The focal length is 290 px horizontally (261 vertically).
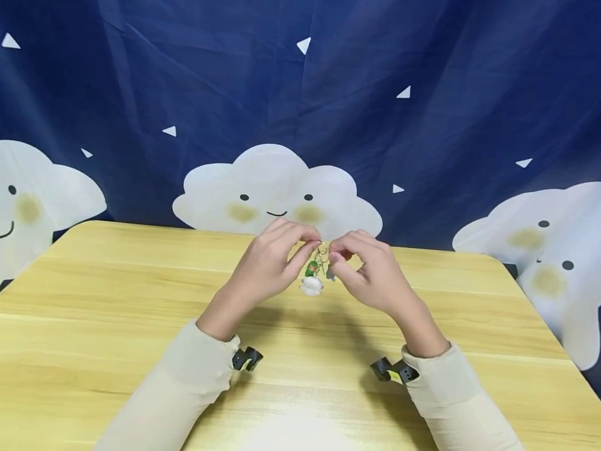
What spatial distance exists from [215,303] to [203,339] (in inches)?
1.89

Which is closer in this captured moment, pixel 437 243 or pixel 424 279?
pixel 424 279

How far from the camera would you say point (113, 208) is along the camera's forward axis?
26.35 inches

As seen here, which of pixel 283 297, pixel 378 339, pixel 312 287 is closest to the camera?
pixel 312 287

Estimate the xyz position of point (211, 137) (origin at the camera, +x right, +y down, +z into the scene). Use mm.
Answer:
(-153, -168, 503)

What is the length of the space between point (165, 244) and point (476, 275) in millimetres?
687

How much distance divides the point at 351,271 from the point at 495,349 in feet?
1.18

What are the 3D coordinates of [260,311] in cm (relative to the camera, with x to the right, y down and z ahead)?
(-7.3, 17.4, 53.5)

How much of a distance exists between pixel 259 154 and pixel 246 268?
259 millimetres

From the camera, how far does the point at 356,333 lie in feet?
1.67

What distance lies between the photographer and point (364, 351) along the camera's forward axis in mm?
485

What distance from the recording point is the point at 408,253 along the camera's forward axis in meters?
0.68

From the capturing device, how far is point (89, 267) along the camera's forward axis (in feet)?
1.91

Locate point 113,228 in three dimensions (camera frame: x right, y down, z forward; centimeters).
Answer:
(-42.6, 0.9, 66.7)

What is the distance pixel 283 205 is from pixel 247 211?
7.8cm

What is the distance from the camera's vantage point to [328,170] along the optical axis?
1.847 feet

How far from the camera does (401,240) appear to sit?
2.348 feet

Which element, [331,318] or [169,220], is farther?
[169,220]

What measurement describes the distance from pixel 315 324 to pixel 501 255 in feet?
1.62

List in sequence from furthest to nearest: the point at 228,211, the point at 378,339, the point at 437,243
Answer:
the point at 437,243 > the point at 228,211 > the point at 378,339

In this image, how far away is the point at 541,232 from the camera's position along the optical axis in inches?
24.68

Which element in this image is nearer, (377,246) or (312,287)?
(377,246)

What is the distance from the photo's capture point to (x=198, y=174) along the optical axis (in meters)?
0.55
